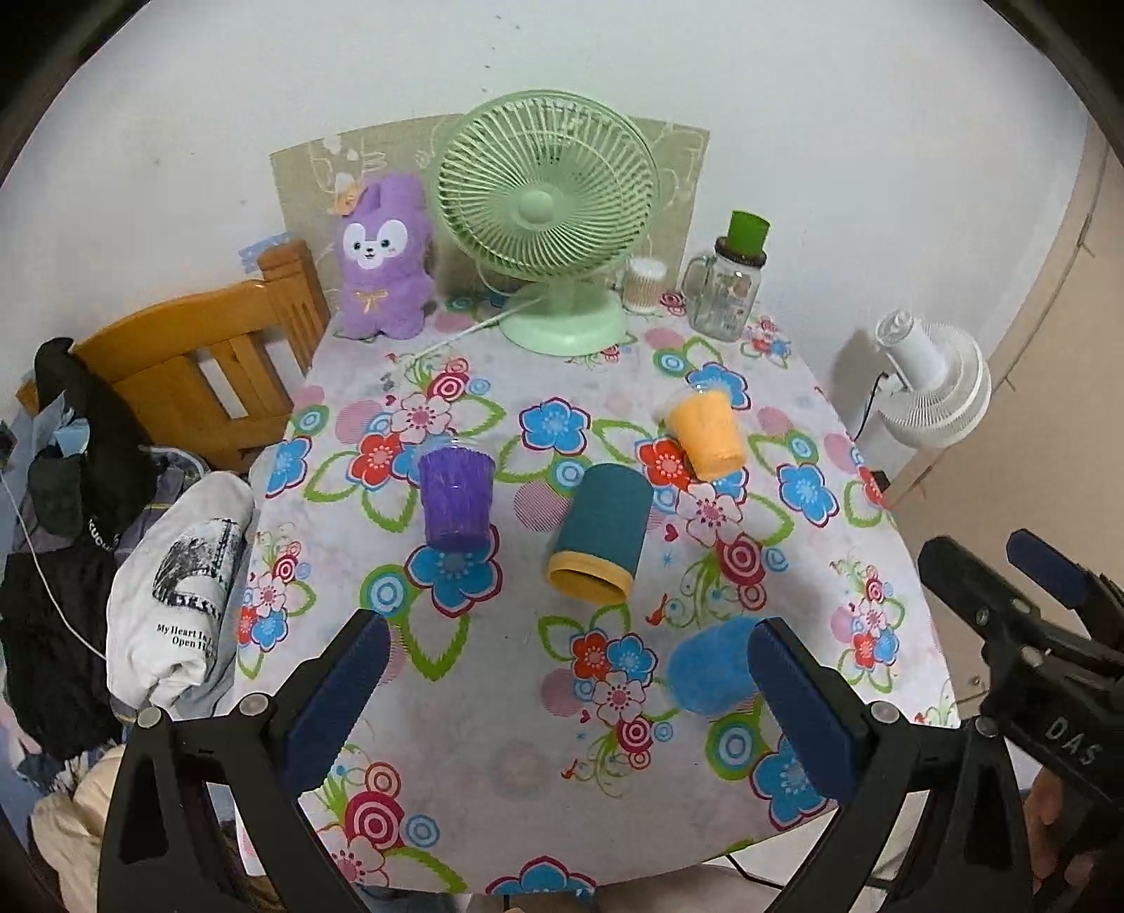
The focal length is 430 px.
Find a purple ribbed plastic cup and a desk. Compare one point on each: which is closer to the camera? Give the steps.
Purple ribbed plastic cup: at (457, 497), depth ≈ 33.8 cm
Desk: at (485, 759), depth ≈ 27.6 cm
Comparison: 27.6 < 33.8
Answer: desk
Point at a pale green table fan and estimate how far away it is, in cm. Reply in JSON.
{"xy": [546, 218], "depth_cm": 33.9}
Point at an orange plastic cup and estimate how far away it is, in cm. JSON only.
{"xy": [704, 436], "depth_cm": 39.9}
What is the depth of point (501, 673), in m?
0.32
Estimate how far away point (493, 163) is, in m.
0.29
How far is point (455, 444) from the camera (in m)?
0.44
